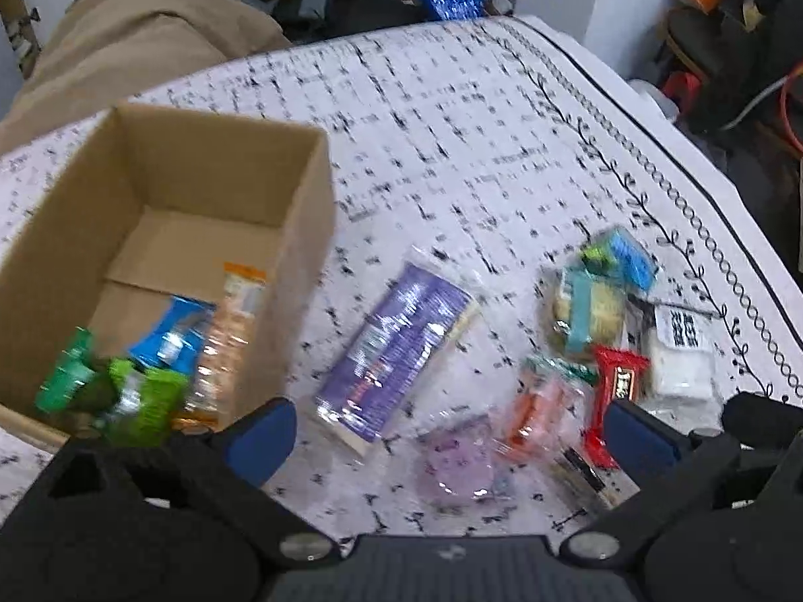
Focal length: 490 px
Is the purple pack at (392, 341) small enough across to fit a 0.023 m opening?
no
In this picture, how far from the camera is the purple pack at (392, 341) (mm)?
Roughly 274 mm from the viewpoint.
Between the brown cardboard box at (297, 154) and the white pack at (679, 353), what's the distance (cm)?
Estimated: 27.0 cm.
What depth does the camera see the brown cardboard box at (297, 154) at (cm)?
Maybe 28.0 cm.
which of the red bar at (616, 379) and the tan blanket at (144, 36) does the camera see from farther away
The tan blanket is further away.
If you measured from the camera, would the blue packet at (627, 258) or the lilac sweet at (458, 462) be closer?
The lilac sweet, it seems.
